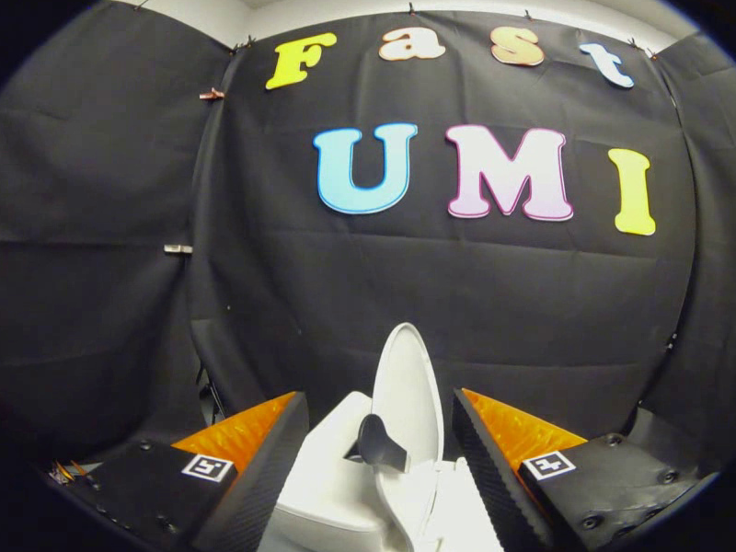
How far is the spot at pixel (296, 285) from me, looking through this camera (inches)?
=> Approx. 35.2 inches
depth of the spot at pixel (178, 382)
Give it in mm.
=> Approx. 910 millimetres
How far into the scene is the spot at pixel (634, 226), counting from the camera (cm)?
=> Approx. 60.4 centimetres
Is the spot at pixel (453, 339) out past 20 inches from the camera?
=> Yes
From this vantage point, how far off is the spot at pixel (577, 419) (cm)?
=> Approx. 67.0 centimetres
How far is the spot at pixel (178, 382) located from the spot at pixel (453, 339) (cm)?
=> Approx. 99.7 centimetres
